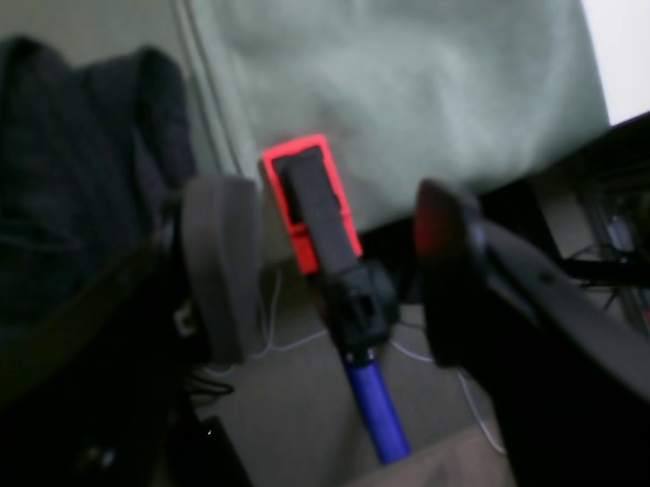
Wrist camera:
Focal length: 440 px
1. does the red clamp @ (x=306, y=195) sit closer to the lens than point (x=392, y=450) does
yes
2. does point (x=375, y=45) sit closer to the lens than point (x=579, y=196) does
yes
3. does point (x=318, y=337) sit closer to the lens than point (x=78, y=179) does
no
4. does point (x=302, y=444) sit closer to the lens than point (x=40, y=285) does
no
5. How far from the red clamp @ (x=306, y=195) is point (x=392, y=450) (cm)?
14.3
